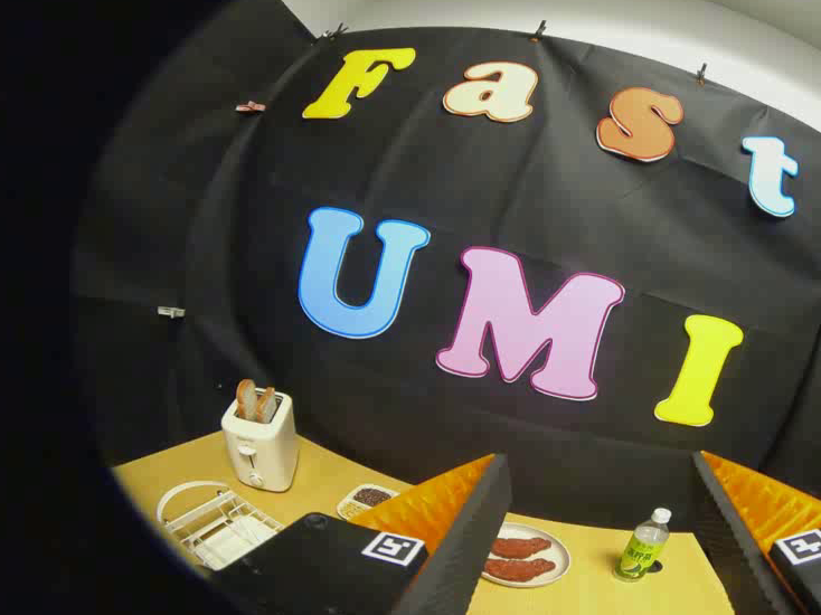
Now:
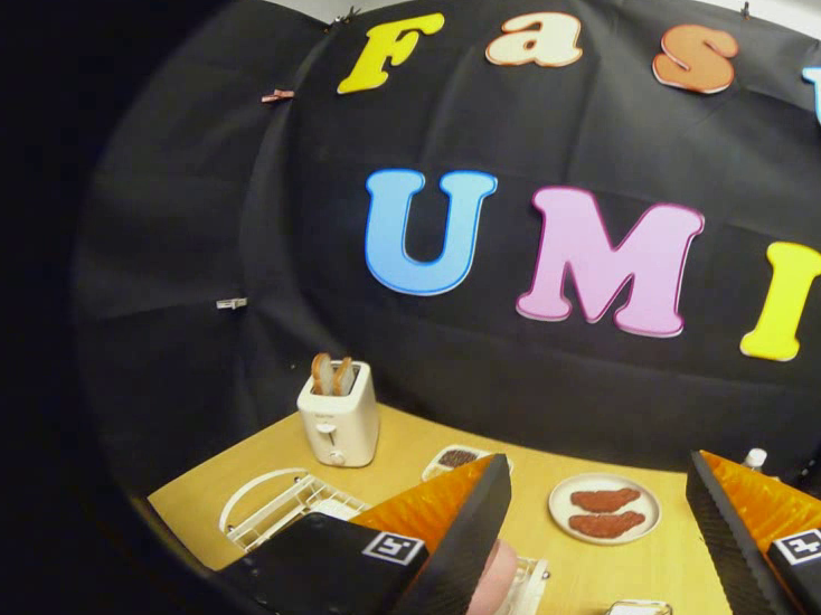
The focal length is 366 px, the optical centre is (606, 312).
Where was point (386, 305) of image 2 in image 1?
[312, 342]
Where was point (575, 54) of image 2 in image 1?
[525, 110]
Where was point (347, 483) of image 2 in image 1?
[265, 505]
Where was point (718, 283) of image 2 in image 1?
[635, 351]
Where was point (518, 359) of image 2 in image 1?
[433, 411]
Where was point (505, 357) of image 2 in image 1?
[420, 407]
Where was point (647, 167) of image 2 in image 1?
[576, 233]
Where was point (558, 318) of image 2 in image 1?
[476, 375]
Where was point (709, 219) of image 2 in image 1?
[630, 290]
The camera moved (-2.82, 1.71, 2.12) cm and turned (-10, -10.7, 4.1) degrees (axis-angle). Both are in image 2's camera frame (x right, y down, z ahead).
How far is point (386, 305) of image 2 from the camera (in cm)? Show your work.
Match in image 1: (312, 342)
Lens distortion: too large to triangulate
Depth: about 70.7 cm
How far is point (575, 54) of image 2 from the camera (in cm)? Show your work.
Match in image 1: (525, 110)
Lens distortion: too large to triangulate
Depth: about 58.2 cm
